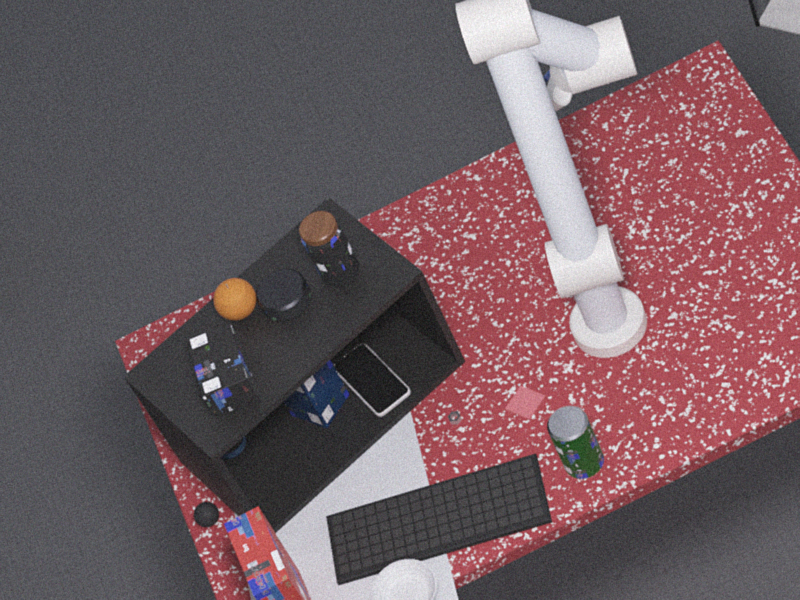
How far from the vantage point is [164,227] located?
5.908 meters

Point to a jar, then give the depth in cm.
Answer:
[329, 249], 415.2 cm

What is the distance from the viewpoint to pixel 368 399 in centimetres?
439.1

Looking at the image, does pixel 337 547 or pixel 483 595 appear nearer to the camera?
pixel 337 547

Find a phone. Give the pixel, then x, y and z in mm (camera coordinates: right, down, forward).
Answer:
[371, 380], at (-48, 134, 4412)

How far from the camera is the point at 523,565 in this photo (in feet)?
16.811

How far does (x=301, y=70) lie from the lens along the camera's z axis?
6.066 meters

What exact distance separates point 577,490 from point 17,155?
2.389 meters

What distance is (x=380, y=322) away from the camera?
4.489 m

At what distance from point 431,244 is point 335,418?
1.241 feet

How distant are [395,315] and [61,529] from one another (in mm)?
1309

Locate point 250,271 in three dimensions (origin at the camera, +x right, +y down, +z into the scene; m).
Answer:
(-0.244, -0.046, 4.307)

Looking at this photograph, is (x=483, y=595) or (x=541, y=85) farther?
(x=483, y=595)

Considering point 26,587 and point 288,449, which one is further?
point 26,587

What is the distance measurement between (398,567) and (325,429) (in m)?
0.316

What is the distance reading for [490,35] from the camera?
152.55 inches

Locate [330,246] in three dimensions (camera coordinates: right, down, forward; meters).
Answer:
(-0.109, -0.084, 4.148)

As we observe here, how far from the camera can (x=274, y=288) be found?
422.5 cm

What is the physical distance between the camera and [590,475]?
419.3 centimetres
